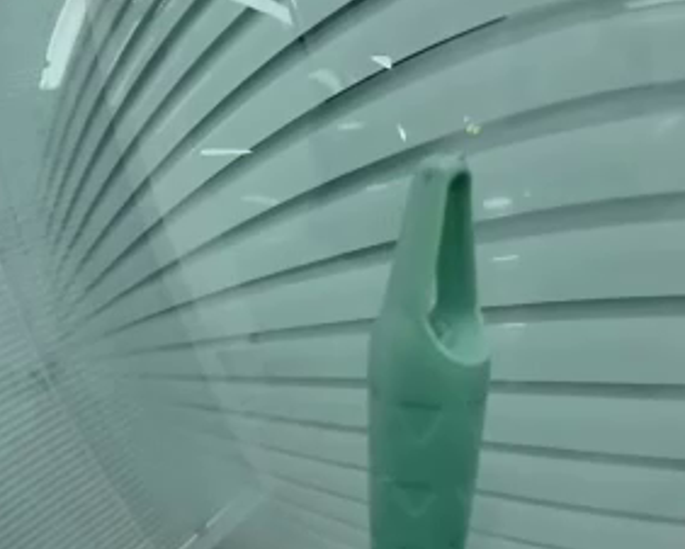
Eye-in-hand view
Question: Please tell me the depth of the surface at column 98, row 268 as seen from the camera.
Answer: 0.371 metres

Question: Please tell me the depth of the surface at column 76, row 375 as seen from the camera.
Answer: 0.592 metres

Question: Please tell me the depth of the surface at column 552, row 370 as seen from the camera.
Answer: 0.122 metres

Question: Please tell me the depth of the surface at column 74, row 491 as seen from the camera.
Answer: 0.698 metres

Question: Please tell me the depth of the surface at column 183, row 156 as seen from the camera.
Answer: 0.227 metres

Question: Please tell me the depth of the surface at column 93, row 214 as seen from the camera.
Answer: 0.342 metres

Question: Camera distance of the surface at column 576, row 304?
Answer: 0.113 metres

